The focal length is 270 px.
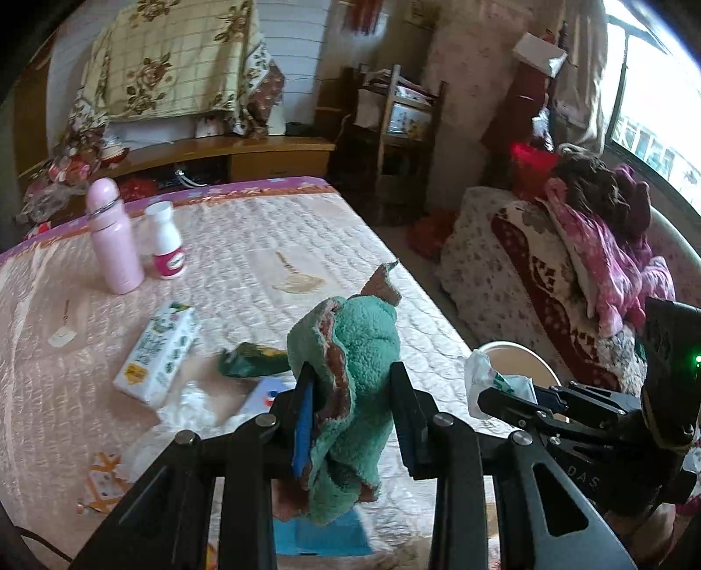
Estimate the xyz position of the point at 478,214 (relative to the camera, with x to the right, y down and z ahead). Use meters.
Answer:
(0.446, -0.302, 0.826)

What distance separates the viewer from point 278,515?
82mm

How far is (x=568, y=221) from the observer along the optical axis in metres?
0.576

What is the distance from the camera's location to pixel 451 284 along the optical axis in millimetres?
1053

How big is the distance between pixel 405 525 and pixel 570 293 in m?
0.768

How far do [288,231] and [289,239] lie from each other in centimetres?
2.8

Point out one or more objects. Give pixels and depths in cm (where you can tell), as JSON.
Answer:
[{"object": "green fleece cloth", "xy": [355, 350], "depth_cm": 11.2}, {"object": "white carton", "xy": [157, 350], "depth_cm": 21.2}, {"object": "pink bottle", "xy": [112, 236]}, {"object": "white bottle", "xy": [165, 244], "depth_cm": 29.7}]

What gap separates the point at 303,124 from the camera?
4.482 ft

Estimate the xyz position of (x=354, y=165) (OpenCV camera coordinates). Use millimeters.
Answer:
(23, -785, 1427)

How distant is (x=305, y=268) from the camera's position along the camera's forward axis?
40.2 centimetres

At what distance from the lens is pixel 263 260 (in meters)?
0.399

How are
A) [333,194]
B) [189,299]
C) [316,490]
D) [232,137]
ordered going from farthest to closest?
1. [232,137]
2. [333,194]
3. [189,299]
4. [316,490]

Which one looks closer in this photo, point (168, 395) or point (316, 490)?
point (316, 490)

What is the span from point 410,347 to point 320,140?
1385 mm

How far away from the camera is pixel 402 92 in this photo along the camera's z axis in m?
1.052

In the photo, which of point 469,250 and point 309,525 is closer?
point 309,525

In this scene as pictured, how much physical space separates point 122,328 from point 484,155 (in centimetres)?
181.5

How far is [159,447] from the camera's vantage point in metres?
0.177
